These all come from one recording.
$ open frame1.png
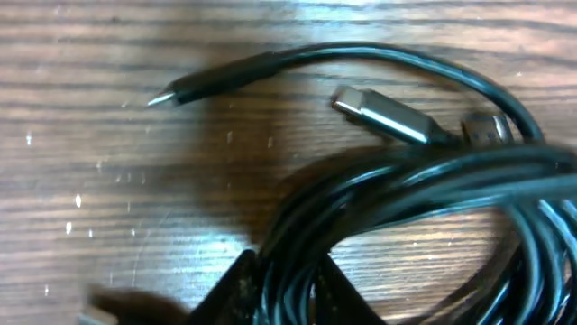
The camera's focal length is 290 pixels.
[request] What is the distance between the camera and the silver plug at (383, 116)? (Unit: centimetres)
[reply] Somewhere near 9.3 cm.
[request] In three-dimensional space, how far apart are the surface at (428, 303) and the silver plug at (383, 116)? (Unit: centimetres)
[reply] 8.6 cm or so.
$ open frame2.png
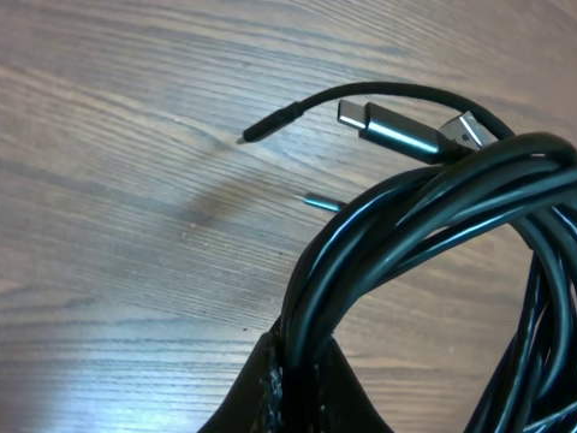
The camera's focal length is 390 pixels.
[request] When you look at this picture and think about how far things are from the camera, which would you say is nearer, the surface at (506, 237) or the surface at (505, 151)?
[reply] The surface at (505, 151) is the nearer one.
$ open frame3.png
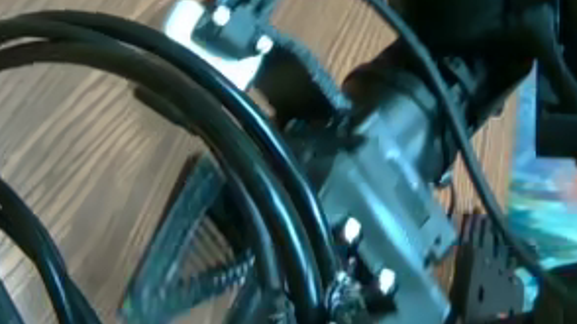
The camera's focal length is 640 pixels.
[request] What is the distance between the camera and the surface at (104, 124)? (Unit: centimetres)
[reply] The depth is 45.4 cm.
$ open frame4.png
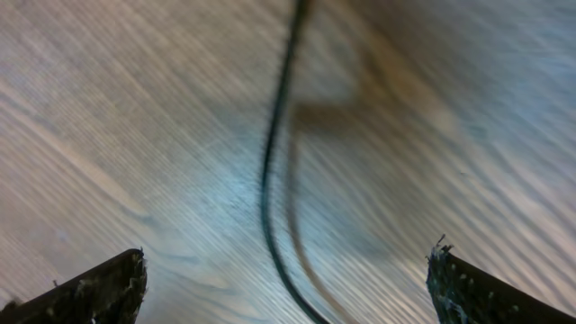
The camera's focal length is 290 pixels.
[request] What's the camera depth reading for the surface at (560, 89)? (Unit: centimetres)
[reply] Its depth is about 10.8 cm.
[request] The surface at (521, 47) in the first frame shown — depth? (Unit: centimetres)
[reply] Estimated at 9.4 cm.
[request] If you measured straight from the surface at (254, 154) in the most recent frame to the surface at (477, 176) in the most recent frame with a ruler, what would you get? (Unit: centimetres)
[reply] Straight line: 10.3 cm.
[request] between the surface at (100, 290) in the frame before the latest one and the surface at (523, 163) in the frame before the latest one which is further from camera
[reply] That would be the surface at (523, 163) in the frame before the latest one.
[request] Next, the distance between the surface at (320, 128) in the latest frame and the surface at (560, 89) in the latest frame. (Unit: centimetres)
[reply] 9.2 cm
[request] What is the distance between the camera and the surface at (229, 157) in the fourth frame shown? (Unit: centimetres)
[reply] Roughly 15.7 cm.
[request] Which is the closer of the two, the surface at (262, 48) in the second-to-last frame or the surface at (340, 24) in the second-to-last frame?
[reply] The surface at (262, 48) in the second-to-last frame is the nearer one.
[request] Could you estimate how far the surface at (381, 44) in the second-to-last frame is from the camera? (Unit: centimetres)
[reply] Estimated at 67.7 cm.
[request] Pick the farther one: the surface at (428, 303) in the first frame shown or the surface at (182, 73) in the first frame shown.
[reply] The surface at (428, 303) in the first frame shown is the farther one.
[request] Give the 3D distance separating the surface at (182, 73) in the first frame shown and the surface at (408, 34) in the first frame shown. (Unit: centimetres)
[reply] About 6.9 cm apart.
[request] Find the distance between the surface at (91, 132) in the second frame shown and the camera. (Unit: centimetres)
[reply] Around 31.5 cm.
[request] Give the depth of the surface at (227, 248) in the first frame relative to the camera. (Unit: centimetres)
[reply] Maybe 10.6 cm.
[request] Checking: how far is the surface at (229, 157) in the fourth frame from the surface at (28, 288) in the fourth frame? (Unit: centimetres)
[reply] About 25.1 cm apart.
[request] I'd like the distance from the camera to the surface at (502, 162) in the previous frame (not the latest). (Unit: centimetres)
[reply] The depth is 72.5 cm.
